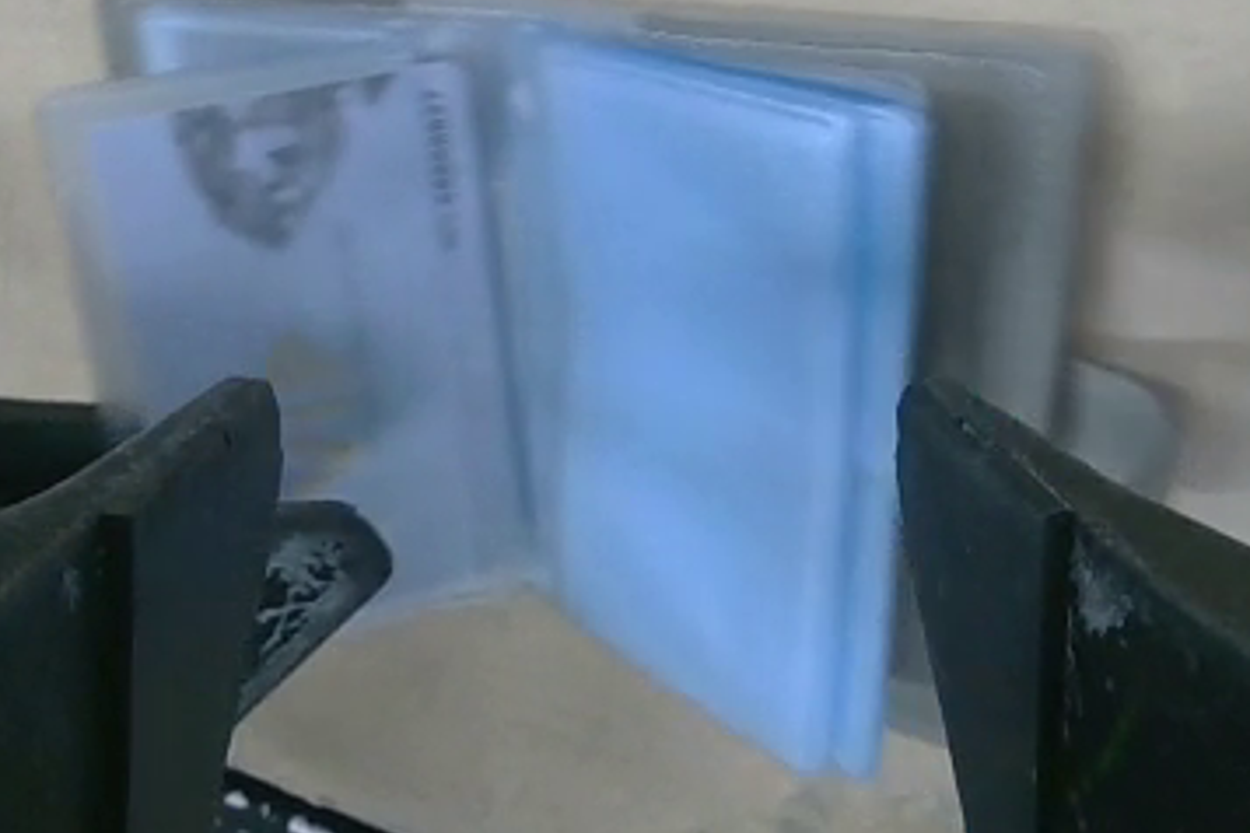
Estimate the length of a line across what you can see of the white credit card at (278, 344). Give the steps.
True size ≈ 6.0 cm
Edge pixels: (103, 370), (498, 313)
Size in pixels = √((498 - 103)² + (370 - 313)²) = 399 px
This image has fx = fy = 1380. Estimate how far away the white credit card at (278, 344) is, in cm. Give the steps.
Depth = focal length × true size / size in pixels = 1380 × 6.0 / 399 = 20.8 cm
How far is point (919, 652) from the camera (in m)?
0.205
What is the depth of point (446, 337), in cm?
21.7
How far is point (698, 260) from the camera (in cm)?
18.3
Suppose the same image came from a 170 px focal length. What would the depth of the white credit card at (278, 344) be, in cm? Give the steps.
Depth = focal length × true size / size in pixels = 170 × 6.0 / 399 = 2.6 cm
